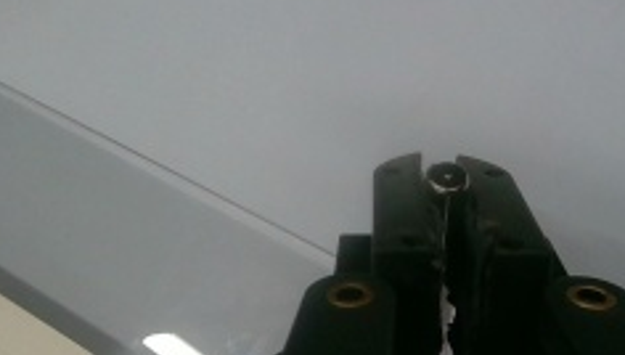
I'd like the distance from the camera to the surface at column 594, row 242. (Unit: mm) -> Estimated at 136 millimetres.
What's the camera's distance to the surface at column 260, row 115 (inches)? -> The camera is 7.5 inches from the surface at column 260, row 115.
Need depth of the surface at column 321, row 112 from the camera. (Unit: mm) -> Looks like 185 millimetres.
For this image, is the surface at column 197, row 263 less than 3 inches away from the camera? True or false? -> False.
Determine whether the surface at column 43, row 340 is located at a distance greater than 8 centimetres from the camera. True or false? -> True.
